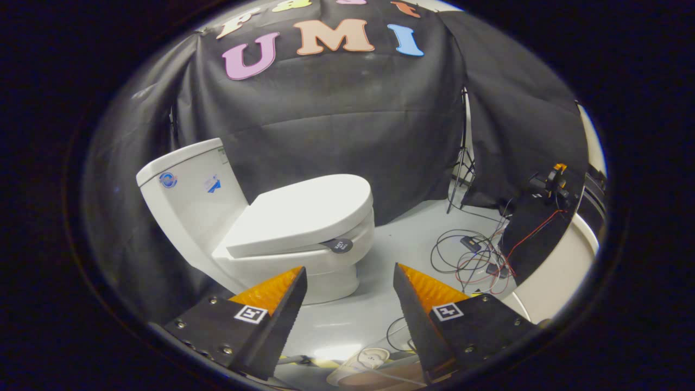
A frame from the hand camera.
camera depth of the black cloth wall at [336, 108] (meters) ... 0.670
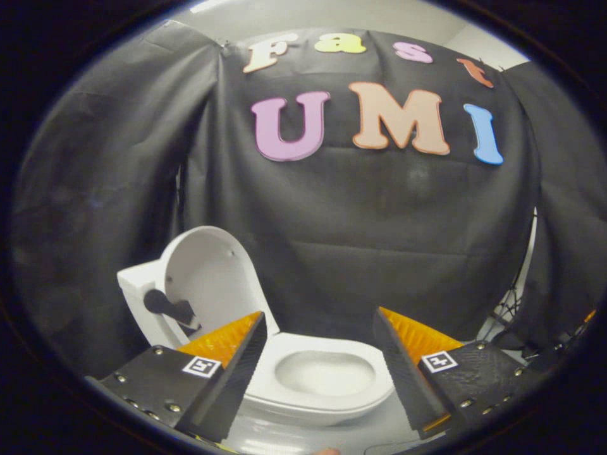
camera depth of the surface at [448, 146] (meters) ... 0.543
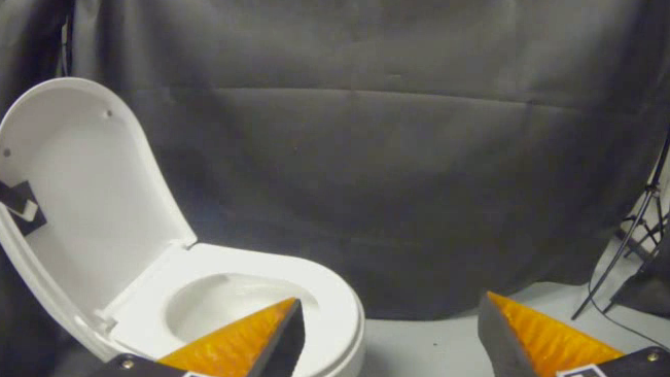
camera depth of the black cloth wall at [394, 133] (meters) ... 0.641
